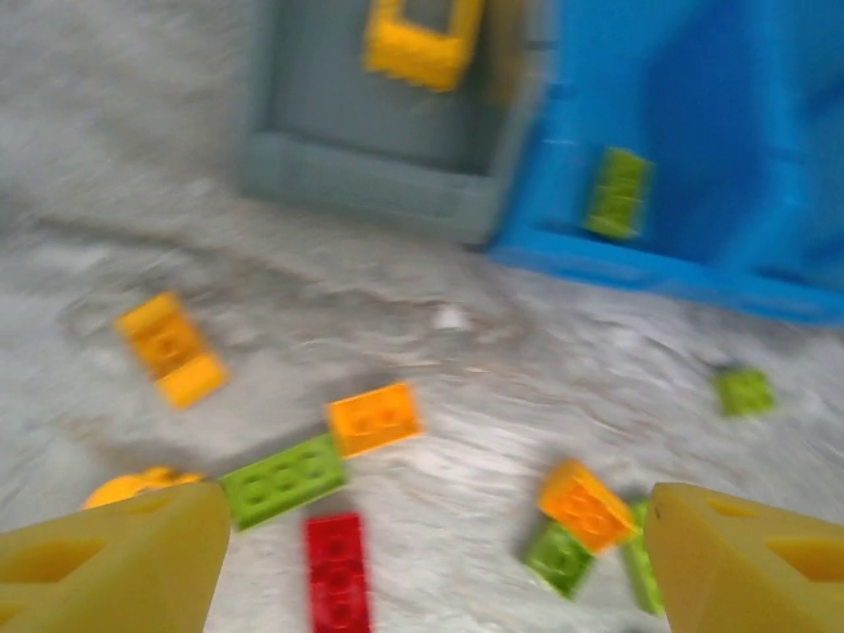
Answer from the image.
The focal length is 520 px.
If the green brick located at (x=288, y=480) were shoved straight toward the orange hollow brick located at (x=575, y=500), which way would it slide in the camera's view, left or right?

right

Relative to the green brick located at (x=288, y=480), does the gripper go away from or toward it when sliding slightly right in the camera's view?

away from

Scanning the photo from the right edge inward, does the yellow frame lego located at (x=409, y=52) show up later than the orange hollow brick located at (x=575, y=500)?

yes

